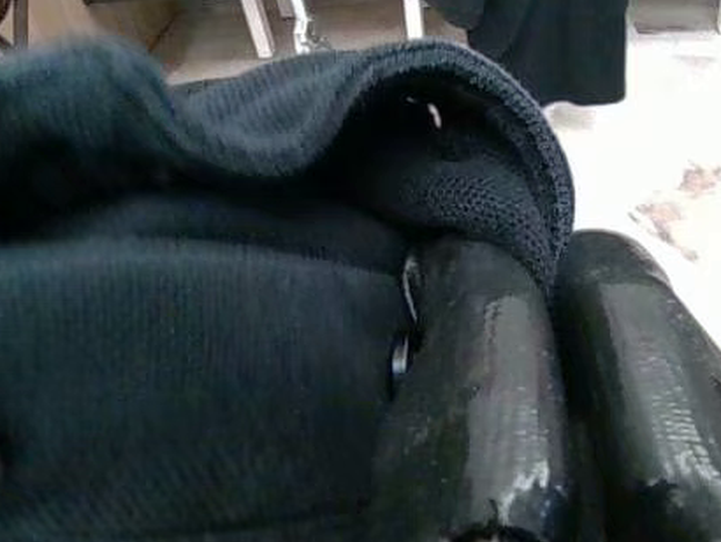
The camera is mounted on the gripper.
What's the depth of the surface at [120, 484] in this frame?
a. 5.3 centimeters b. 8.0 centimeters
b
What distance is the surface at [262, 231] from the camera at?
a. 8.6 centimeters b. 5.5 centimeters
a
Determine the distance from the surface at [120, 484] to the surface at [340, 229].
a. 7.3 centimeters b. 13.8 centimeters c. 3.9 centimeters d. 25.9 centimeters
c
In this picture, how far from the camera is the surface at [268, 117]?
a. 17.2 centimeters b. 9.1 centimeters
b
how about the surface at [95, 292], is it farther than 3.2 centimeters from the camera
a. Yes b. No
a
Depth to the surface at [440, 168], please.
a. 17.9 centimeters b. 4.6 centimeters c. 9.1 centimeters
c
